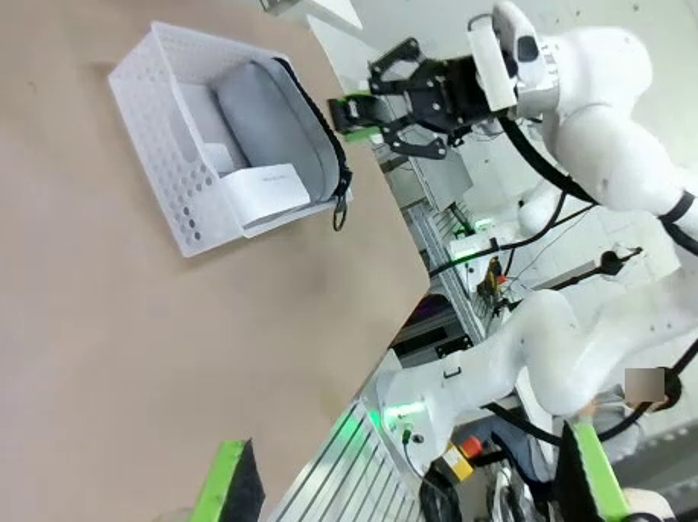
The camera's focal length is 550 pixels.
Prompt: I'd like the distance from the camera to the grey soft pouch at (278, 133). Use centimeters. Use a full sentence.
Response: The grey soft pouch at (278, 133) has a depth from the camera of 62.9 cm.

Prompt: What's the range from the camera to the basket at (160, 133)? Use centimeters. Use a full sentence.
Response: As far as I can tell, the basket at (160, 133) is 45.9 cm from the camera.

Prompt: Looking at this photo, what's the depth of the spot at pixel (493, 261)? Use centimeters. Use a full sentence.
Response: In camera coordinates, the spot at pixel (493, 261) has a depth of 226.7 cm.

